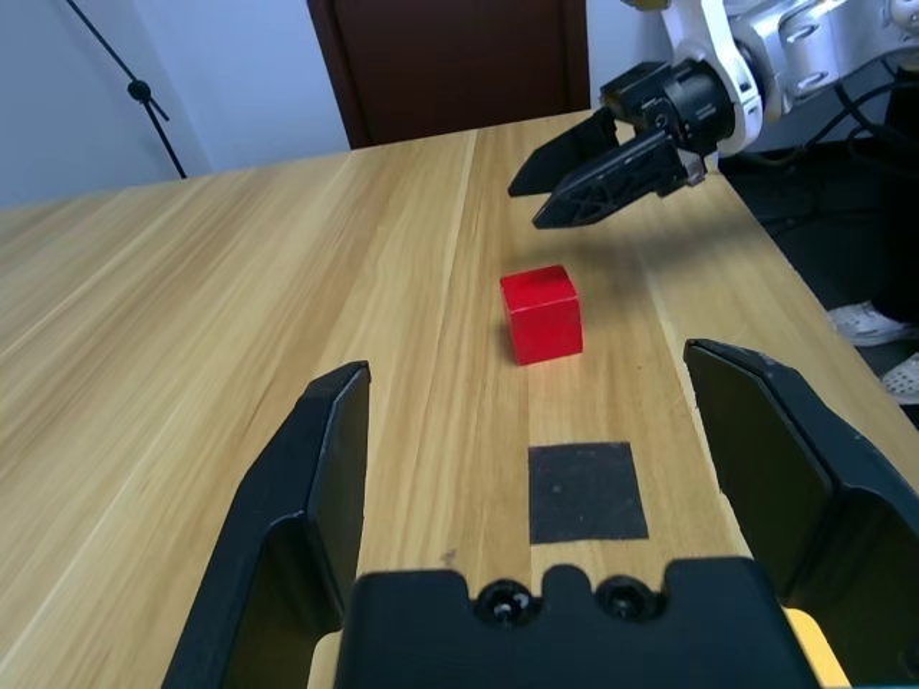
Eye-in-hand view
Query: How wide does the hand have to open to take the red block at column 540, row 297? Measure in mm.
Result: 40 mm
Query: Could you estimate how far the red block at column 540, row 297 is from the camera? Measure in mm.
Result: 318 mm
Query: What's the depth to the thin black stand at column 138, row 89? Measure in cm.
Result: 166.9 cm
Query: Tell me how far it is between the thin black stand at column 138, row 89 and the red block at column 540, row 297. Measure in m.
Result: 1.849 m
